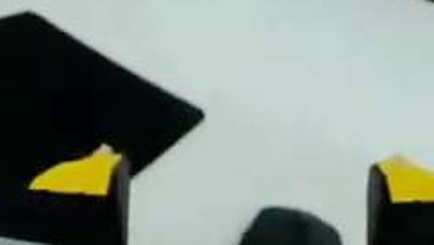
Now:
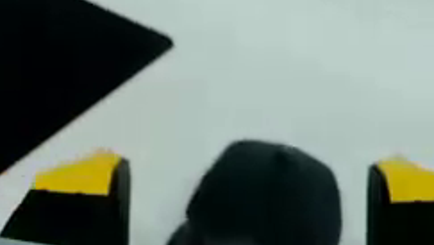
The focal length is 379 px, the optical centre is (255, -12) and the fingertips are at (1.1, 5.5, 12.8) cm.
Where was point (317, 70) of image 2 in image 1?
[328, 144]
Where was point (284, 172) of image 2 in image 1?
[303, 232]
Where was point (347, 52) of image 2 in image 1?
[355, 127]
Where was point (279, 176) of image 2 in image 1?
[299, 235]
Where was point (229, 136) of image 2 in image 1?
[259, 204]
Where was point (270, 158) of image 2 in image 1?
[291, 220]
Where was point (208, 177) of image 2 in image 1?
[245, 235]
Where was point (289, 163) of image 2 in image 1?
[306, 224]
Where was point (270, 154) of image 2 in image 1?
[291, 217]
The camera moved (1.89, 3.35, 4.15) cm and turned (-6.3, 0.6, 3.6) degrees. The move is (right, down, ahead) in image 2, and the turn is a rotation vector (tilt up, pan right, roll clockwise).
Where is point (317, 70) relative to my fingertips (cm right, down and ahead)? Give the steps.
Match in image 1: (328, 144)
Lens distortion: too large to triangulate
Depth by eye ≈ 27.2 cm
Right of the camera = (x - centre x) * depth / focal length = (317 - 255) * 27.2 / 379 = 4.4 cm
Down from the camera = (y - centre y) * depth / focal length = (70 - (-12)) * 27.2 / 379 = 5.9 cm
From the fingertips = (right, down, depth) - fingertips = (4.4, 5.9, 27.2) - (1.1, 5.5, 12.8) = (3.3, 0.4, 14.4) cm
Between the fingers? no
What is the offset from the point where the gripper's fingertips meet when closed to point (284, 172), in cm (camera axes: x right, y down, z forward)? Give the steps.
Match in image 1: (303, 232)
Lens distortion: too large to triangulate
Depth by eye ≈ 14.2 cm
Right of the camera ≈ 1.2 cm
Down from the camera ≈ 7.5 cm
From the fingertips = (right, down, depth) - fingertips = (1.2, 7.5, 14.2) - (1.1, 5.5, 12.8) = (0.1, 2.0, 1.4) cm
Between the fingers? no
